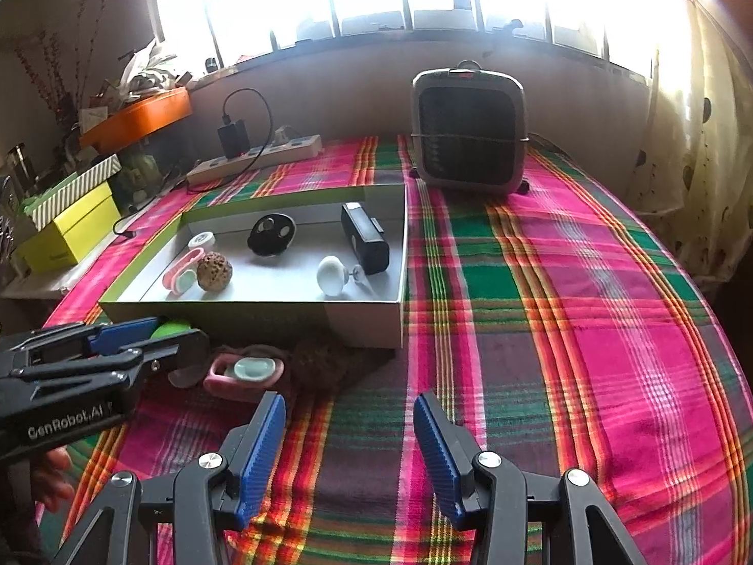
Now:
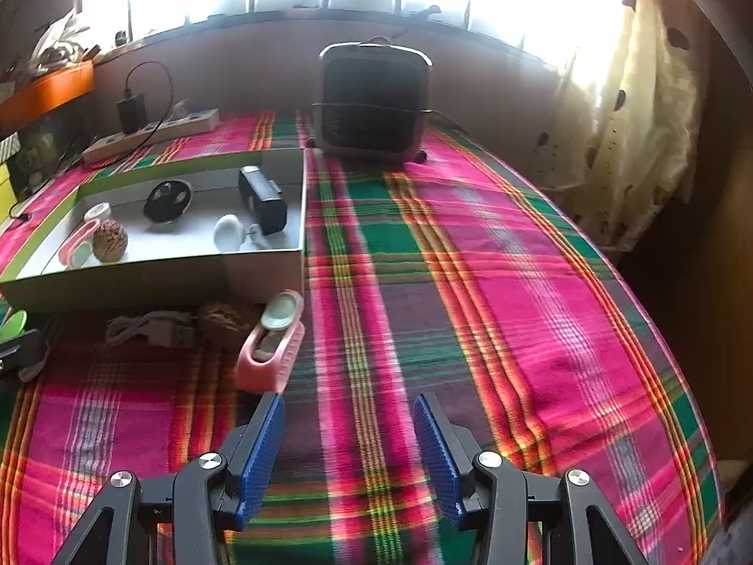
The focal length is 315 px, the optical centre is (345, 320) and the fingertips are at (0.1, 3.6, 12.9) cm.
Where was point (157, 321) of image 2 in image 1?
[257, 353]
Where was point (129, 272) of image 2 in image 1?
[233, 309]
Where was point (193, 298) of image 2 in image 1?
[294, 336]
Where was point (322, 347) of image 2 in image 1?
[414, 397]
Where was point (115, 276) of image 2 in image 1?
[218, 310]
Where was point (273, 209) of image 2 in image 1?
[375, 250]
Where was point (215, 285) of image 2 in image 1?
[316, 326]
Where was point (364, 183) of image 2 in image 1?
[466, 219]
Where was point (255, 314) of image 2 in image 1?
[352, 358]
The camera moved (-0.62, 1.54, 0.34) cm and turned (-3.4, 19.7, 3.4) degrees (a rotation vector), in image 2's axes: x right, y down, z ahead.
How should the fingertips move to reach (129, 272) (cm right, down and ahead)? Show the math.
In image 1: (233, 309)
Lens distortion: too large to triangulate
Depth: about 13.6 cm
Right of the camera: about -11.4 cm
Down from the camera: about -2.5 cm
Offset = (right, down, depth) - fingertips = (-11.4, -2.5, 13.6) - (0.1, 3.6, 12.9) = (-11.5, -6.1, 0.7) cm
Would closing now pinch that exact spot? no
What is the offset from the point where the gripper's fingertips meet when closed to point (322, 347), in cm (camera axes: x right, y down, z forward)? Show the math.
In image 1: (414, 397)
Lens distortion: too large to triangulate
Depth: about 15.3 cm
Right of the camera = (x - centre x) * depth / focal length = (322 - 345) * 15.3 / 315 = -1.1 cm
Down from the camera = (y - centre y) * depth / focal length = (347 - 320) * 15.3 / 315 = 1.3 cm
Offset = (right, down, depth) - fingertips = (-1.1, 1.3, 15.3) - (0.1, 3.6, 12.9) = (-1.2, -2.3, 2.4) cm
Would closing now pinch that exact spot? no
